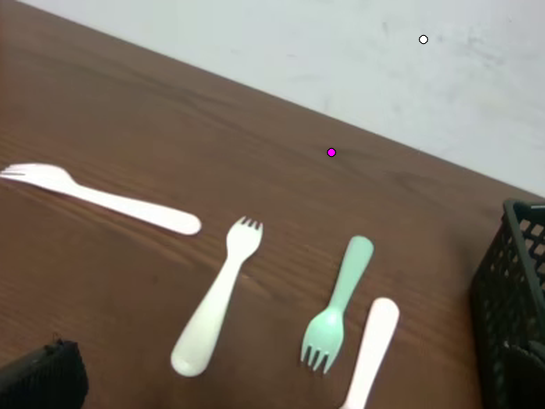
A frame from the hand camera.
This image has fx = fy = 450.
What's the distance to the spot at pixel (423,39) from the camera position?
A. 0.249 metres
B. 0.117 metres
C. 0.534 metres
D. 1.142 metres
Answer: C
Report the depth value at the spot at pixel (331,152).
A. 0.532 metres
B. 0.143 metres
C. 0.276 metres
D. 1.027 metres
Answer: A
